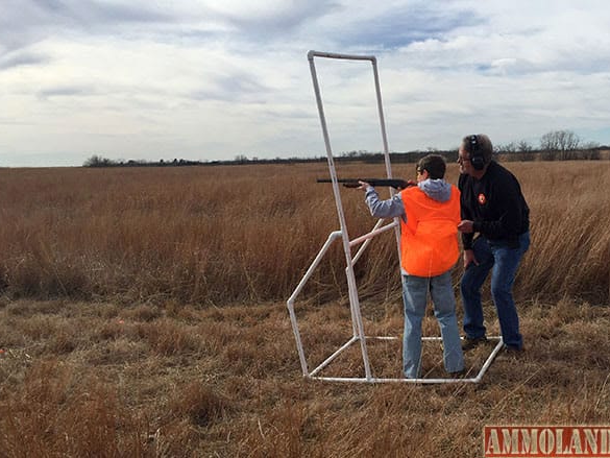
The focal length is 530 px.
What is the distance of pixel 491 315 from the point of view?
5.28m

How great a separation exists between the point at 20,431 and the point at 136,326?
2.41 meters

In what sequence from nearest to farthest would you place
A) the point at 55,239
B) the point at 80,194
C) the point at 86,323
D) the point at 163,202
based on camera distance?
the point at 86,323 < the point at 55,239 < the point at 163,202 < the point at 80,194

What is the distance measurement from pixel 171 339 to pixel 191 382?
0.92 meters

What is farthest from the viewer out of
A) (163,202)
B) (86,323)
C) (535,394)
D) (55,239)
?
(163,202)

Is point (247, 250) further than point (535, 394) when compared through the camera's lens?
Yes

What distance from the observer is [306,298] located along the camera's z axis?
603cm

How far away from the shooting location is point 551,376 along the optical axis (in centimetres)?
375

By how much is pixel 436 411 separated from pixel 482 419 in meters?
0.28

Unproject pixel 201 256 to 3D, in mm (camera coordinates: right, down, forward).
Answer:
(-1288, 338, 6555)

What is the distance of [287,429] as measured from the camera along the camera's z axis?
2.69 metres

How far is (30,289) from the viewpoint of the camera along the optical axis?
6.65 m

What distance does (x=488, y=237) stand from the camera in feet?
13.0

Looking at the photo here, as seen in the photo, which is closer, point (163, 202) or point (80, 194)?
point (163, 202)

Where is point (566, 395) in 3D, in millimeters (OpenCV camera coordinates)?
(1687, 1075, 3394)

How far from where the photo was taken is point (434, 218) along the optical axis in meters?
3.64

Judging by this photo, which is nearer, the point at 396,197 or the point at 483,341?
the point at 396,197

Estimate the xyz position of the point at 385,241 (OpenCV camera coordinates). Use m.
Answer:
(0.98, 0.15, 6.40)

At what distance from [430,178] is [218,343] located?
2271mm

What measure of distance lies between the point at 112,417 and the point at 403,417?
1.64 meters

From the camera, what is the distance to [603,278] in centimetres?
571

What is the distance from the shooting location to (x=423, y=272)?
366cm

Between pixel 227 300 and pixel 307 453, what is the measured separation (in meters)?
3.68
